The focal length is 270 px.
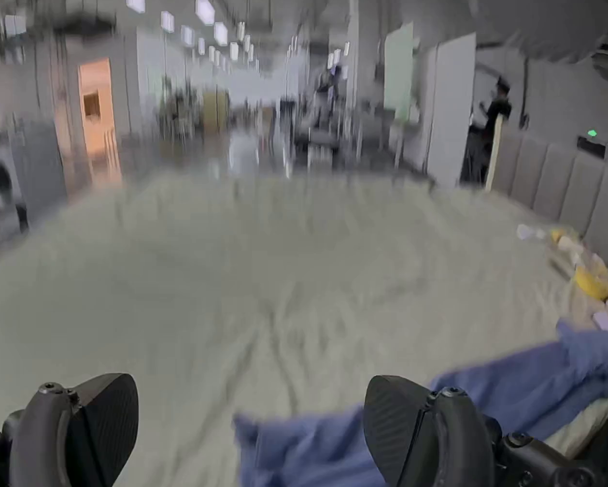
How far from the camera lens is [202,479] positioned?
18.8 centimetres

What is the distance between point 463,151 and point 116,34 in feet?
25.25

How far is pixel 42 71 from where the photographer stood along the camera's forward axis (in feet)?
12.04

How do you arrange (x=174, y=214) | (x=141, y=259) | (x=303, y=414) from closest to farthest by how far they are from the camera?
(x=303, y=414) → (x=141, y=259) → (x=174, y=214)

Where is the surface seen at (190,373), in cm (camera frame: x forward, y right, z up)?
(29.7, -13.6, -16.3)

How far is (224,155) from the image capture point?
428.1cm

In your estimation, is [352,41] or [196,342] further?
[352,41]

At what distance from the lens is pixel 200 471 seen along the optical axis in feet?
0.64

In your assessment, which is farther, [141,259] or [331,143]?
[331,143]

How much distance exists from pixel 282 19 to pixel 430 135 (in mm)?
5227

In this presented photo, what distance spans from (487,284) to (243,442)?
1.809ft

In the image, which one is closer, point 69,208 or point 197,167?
point 69,208

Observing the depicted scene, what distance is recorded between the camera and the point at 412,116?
3552 mm

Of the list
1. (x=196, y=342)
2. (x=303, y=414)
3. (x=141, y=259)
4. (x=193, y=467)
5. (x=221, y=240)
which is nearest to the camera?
(x=193, y=467)

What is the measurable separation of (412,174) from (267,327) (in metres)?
3.87

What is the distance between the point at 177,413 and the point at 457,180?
332.2 cm

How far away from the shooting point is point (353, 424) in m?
0.25

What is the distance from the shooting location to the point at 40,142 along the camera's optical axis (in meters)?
1.46

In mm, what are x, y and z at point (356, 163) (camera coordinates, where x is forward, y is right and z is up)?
(3953, 801, 1174)

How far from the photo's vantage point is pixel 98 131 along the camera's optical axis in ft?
17.26

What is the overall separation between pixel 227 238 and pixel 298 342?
0.33 metres

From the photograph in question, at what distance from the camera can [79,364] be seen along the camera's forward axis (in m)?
0.27

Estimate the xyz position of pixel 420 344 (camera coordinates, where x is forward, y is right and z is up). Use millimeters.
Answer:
(367, 175, -143)
